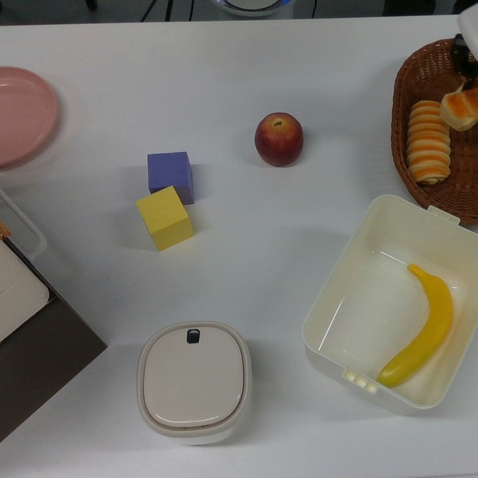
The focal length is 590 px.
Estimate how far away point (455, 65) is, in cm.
84.1
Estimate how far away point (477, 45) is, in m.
0.689
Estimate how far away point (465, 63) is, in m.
0.851
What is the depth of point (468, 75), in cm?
85.1
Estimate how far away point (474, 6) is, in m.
0.693
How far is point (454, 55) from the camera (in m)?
0.821
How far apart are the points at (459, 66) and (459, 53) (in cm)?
2.9
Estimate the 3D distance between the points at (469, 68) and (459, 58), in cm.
3.6
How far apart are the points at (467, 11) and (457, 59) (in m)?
0.134
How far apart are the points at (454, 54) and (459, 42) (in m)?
0.018
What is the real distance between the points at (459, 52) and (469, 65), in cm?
5.0
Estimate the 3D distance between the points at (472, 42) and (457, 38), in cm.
12.8
